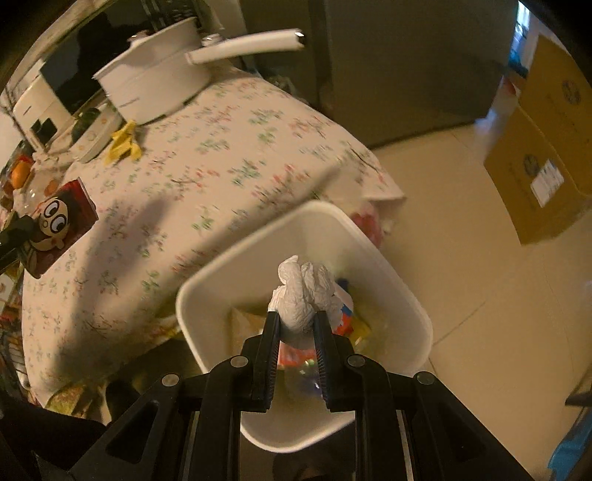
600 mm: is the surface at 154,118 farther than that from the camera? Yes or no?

no

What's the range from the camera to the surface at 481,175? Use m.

0.546 m, roughly.

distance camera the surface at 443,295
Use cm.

The depth is 44.7 cm.

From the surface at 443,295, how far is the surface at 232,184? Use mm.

The distance is about 490 mm.

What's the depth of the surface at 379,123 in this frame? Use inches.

Approximately 19.6 in.

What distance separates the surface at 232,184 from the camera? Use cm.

It's roughly 22.2 cm from the lens.

